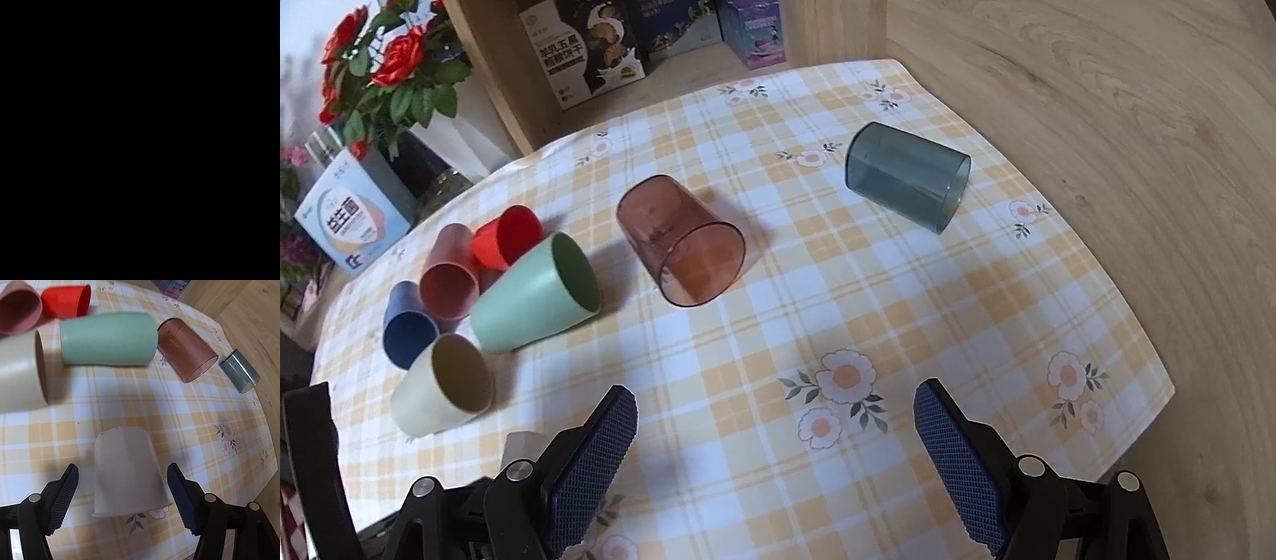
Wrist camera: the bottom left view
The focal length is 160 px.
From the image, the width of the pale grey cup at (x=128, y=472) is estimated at 5.2 cm.
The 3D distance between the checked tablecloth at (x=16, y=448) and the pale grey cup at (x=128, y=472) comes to 10.9 cm.
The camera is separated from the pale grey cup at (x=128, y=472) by 11.2 cm.
